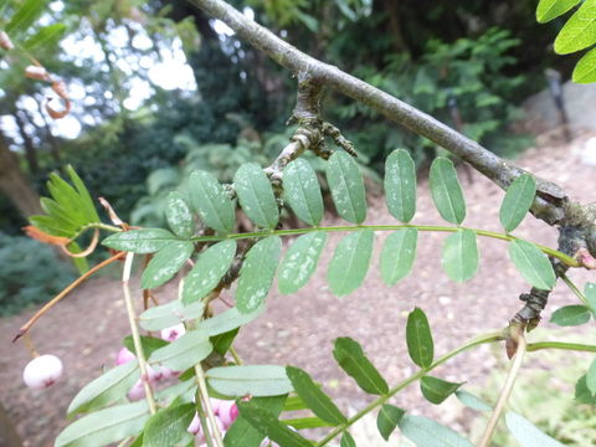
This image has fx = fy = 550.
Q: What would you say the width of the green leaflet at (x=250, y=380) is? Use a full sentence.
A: The green leaflet at (x=250, y=380) has a width of 0.007 m.
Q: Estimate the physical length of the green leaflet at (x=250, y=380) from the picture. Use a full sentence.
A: From one end to the other, the green leaflet at (x=250, y=380) is roughly 0.021 m.
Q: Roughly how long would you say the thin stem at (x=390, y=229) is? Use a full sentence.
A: The real-world length of the thin stem at (x=390, y=229) comes to approximately 0.092 m.
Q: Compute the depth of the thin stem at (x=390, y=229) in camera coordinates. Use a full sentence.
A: The camera is separated from the thin stem at (x=390, y=229) by 0.137 m.
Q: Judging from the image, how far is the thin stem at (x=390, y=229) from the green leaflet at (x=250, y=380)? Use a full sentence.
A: Measured in 3D, the distance from the thin stem at (x=390, y=229) to the green leaflet at (x=250, y=380) is 0.053 m.
